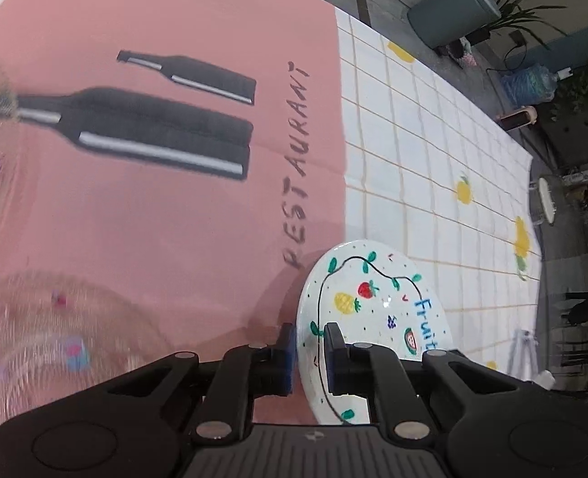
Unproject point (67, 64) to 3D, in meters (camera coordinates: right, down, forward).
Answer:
(-0.132, -0.102, 0.143)

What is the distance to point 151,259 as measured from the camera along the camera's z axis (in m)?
0.160

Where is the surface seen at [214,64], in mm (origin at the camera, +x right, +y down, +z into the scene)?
(-54, -117, 200)

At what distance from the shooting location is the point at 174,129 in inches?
7.00

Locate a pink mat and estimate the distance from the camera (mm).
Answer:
[154, 203], 165 mm

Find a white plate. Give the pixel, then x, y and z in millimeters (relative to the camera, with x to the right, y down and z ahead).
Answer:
[375,307], at (51, 43, 206)

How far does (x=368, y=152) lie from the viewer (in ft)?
0.879

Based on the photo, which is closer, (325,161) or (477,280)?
(325,161)

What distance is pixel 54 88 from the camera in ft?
0.455

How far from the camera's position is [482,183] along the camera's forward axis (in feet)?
1.308

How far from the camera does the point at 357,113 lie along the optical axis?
0.888ft

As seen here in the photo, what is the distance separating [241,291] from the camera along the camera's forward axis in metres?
0.185

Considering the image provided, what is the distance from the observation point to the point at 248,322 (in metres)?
0.183

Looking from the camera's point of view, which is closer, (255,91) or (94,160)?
(94,160)

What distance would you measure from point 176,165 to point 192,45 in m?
0.090

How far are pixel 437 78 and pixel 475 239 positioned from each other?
0.721ft

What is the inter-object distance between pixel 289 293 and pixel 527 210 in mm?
549

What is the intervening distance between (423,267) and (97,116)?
0.274 m

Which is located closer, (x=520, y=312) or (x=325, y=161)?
(x=325, y=161)
